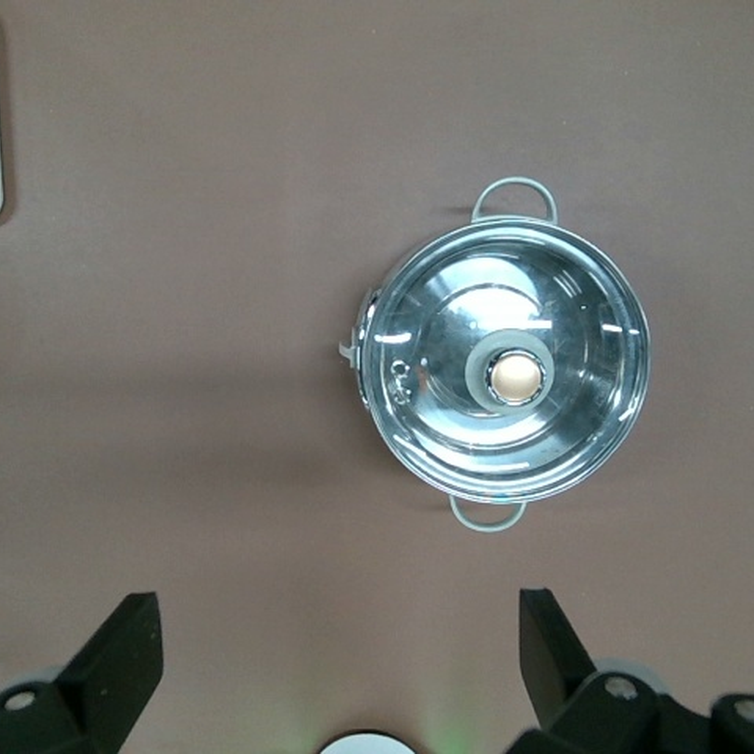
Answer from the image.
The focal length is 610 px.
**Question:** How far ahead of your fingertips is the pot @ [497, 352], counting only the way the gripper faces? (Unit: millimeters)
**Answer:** Roughly 319 mm.

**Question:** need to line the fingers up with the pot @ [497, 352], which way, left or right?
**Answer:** Confirmed: right.

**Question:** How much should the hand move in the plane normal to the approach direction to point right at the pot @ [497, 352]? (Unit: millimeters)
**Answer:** Go 105 mm to the right and 44 mm up.

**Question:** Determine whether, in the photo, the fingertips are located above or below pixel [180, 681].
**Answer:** The fingertips appear above pixel [180, 681] in the photo.

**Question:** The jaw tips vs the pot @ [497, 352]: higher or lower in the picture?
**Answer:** The jaw tips are lower in the picture.

